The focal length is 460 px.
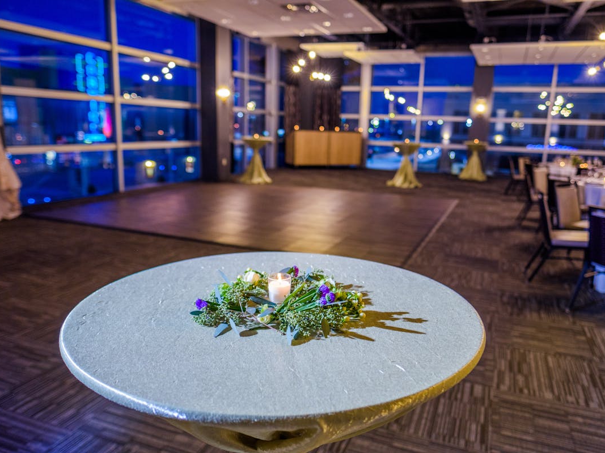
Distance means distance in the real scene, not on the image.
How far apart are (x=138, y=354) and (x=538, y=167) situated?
7.83 metres

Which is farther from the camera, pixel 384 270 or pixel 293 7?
pixel 293 7

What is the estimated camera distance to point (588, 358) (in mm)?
2697

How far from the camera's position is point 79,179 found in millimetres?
8798

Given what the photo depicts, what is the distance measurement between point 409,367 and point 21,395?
202 centimetres

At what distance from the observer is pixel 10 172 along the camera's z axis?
6054mm

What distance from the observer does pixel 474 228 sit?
6.23 metres

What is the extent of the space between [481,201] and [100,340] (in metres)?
8.47

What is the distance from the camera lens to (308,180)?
10953 millimetres

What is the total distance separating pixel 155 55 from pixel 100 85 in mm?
1481

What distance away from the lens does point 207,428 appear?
1.11m

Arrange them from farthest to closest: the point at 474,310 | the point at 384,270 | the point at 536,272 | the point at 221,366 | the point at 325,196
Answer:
the point at 325,196 → the point at 536,272 → the point at 384,270 → the point at 474,310 → the point at 221,366

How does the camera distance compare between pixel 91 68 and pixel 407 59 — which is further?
pixel 407 59

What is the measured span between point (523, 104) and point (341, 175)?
222 inches

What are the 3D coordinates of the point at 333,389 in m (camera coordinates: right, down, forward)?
(0.07, 0.35, 1.00)

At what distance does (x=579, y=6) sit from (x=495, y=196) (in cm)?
383

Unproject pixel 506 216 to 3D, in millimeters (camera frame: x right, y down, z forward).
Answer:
(3216, -156, 7171)

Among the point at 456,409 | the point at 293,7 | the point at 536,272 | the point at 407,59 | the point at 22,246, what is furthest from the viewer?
the point at 407,59

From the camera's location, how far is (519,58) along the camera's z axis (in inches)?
418

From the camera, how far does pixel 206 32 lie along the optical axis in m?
9.72

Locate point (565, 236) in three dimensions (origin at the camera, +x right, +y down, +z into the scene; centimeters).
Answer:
(226, 9, 390)

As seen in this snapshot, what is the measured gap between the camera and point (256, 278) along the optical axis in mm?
1513
